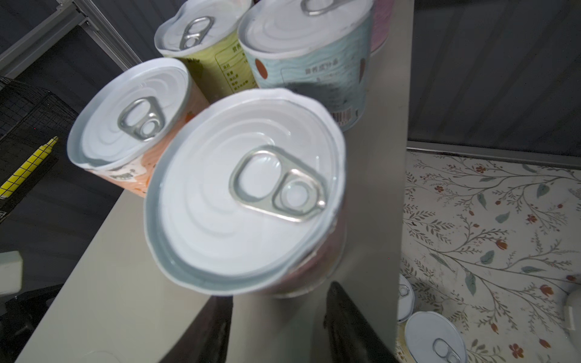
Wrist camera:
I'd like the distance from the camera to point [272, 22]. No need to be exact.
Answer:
About 11 cm.
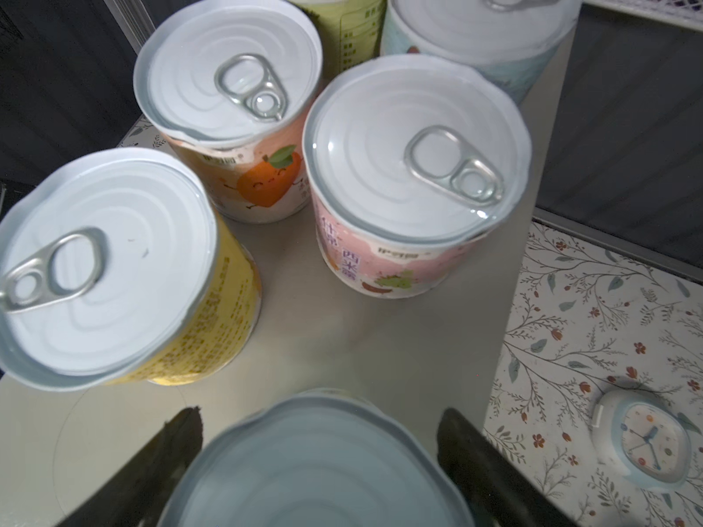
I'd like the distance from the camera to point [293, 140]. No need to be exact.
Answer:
About 12 cm.
